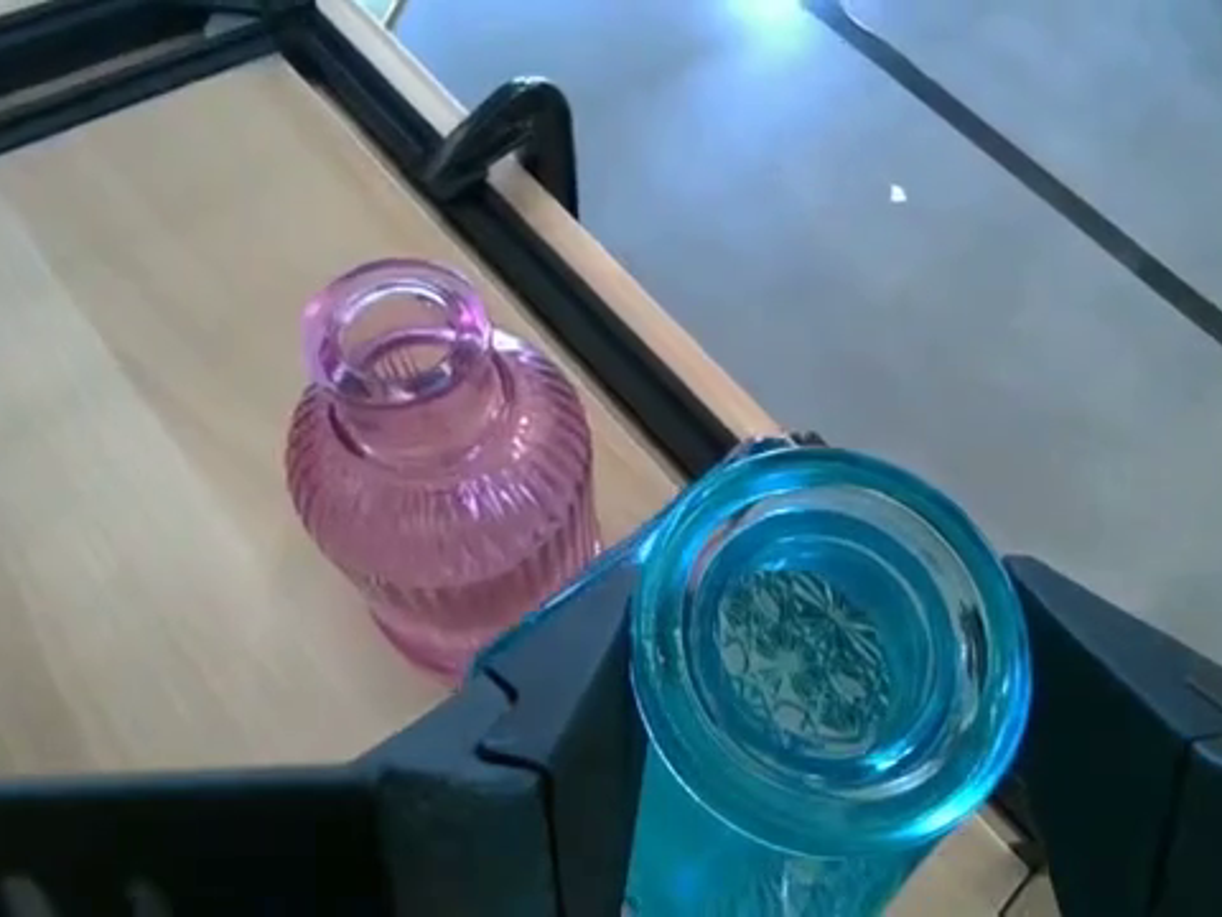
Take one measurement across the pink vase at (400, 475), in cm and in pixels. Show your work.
Actual span ≈ 5.7 cm
Edges: (322, 546), (537, 352)
Span in the image = √((537 − 322)² + (546 − 352)²) = 290 px
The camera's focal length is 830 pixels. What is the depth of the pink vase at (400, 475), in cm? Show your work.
Depth = focal length × actual span / span in the image = 830 × 5.7 / 290 = 16.3 cm
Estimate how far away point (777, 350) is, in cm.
146.1
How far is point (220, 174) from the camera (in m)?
0.30
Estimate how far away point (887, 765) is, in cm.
8.4
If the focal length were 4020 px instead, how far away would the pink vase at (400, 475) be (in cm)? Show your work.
Depth = focal length × actual span / span in the image = 4020 × 5.7 / 290 = 79.0 cm
